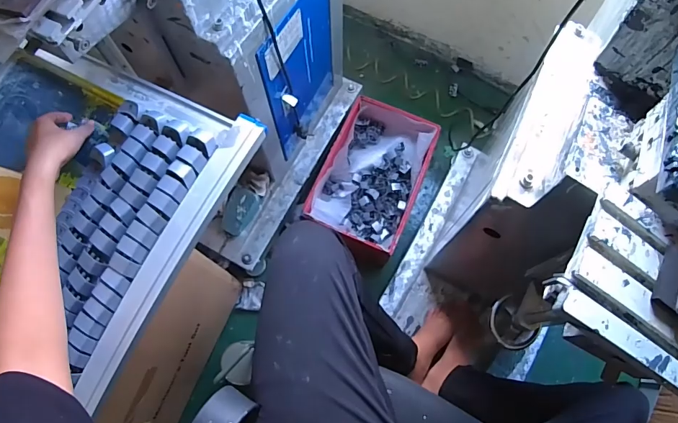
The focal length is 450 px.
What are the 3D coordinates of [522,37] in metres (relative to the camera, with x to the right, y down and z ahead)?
(0.522, -0.487, 1.110)

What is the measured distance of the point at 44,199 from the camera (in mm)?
403

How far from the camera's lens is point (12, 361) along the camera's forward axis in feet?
0.956

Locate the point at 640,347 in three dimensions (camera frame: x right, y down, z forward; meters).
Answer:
(0.240, 0.107, 0.280)

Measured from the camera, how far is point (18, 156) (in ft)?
1.891

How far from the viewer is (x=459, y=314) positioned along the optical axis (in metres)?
0.986

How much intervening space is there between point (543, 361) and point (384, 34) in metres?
1.115

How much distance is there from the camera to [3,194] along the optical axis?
1.808ft

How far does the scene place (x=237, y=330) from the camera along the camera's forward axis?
1157 millimetres

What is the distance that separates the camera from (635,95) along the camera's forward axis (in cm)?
47.0

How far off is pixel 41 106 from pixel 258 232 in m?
0.633

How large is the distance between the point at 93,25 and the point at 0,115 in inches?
12.68

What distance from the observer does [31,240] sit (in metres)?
0.369

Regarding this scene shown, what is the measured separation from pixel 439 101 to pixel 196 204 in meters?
0.989

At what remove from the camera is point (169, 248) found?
1.612 feet

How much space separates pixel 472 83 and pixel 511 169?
0.878m

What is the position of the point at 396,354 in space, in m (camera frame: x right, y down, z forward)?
(0.114, 0.281, 0.837)
